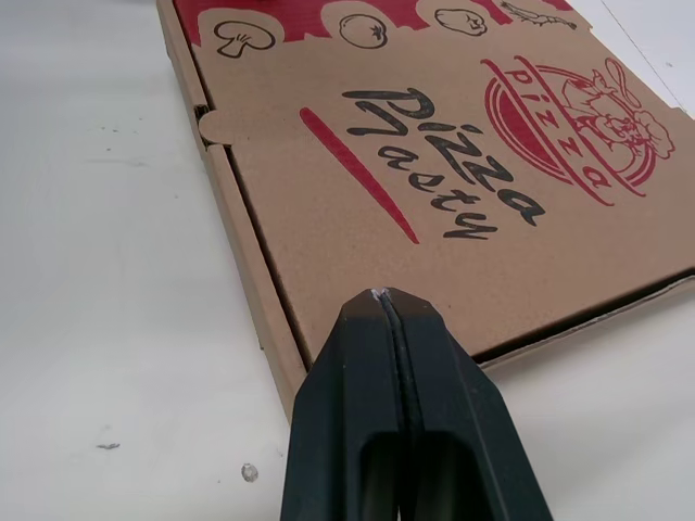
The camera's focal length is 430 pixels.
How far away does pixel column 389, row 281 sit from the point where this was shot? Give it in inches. About 4 in.
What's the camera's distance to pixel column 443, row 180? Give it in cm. 13 cm.
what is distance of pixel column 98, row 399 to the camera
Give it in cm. Around 13 cm.
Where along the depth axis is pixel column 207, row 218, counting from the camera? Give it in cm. Maybe 16 cm.
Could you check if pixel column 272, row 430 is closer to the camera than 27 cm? yes
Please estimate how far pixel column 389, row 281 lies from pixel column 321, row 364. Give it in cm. 4 cm or so.
